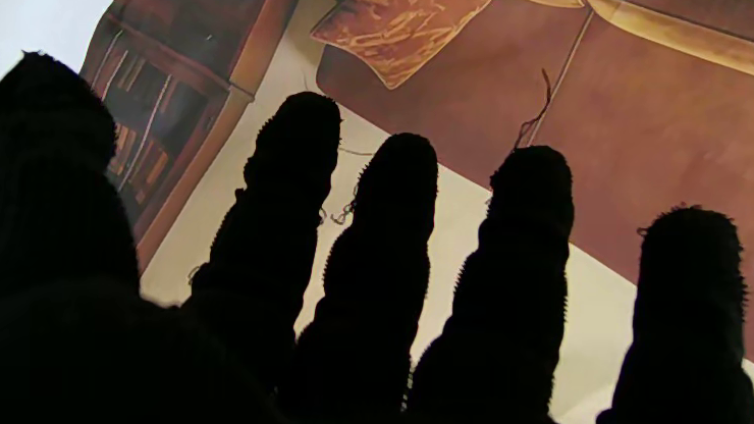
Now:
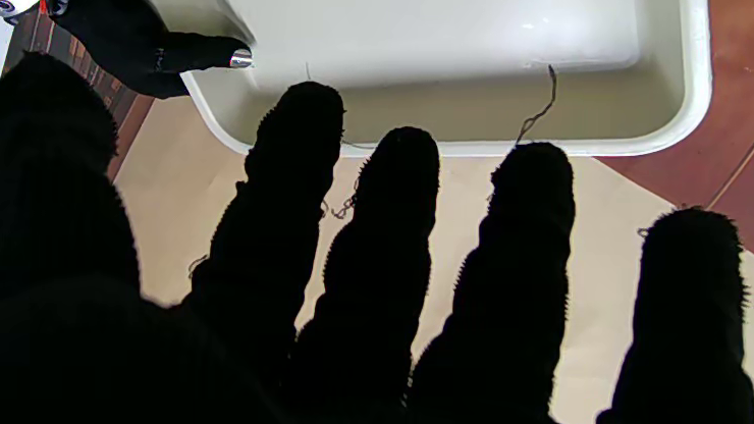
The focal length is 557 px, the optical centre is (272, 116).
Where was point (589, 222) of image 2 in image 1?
hidden
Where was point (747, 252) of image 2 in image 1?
out of view
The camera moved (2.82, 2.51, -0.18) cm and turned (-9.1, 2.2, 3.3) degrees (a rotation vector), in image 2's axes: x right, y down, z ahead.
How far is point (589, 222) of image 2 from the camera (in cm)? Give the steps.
Same point in image 1: hidden, so can't triangulate
Estimated depth ≈ 66.3 cm
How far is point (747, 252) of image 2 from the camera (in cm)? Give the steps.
Same point in image 1: out of view, so can't triangulate
Estimated depth ≈ 56.7 cm
